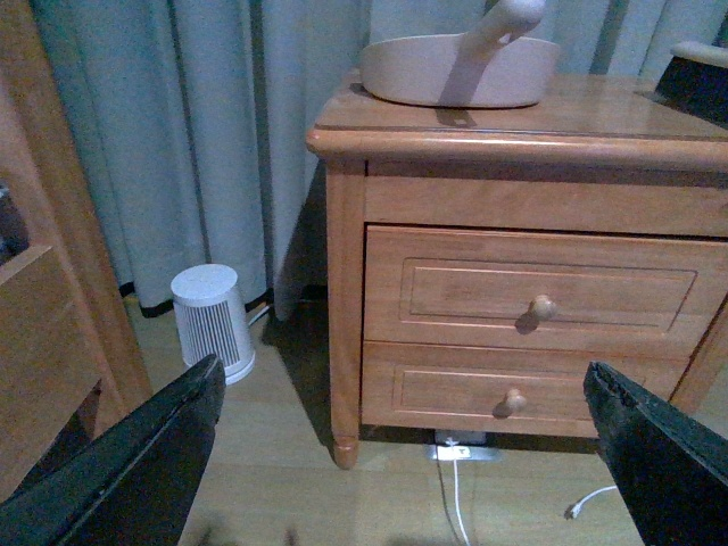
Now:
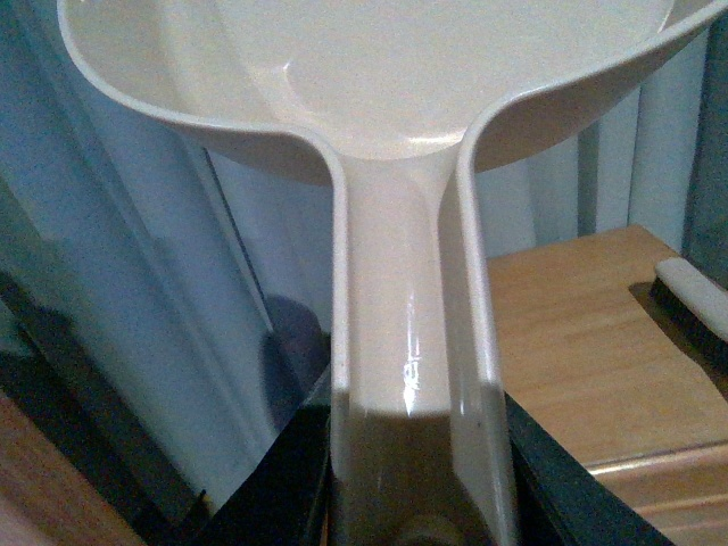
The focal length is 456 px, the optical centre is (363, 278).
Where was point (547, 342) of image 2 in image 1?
hidden
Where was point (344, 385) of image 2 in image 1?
moved
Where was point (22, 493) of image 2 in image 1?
out of view
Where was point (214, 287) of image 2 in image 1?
[212, 109]
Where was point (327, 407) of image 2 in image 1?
on the gripper
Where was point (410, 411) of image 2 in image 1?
out of view
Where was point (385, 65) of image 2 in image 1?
out of view
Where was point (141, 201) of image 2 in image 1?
out of view
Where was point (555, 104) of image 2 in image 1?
out of view
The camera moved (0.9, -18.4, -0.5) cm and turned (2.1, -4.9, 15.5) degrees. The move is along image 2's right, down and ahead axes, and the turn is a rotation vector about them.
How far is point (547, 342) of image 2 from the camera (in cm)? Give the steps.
Same point in image 1: hidden, so can't triangulate
Depth by eye: about 56.2 cm
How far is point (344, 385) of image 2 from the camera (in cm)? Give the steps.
Same point in image 1: it moved, so can't triangulate
Depth by eye: about 7.7 cm
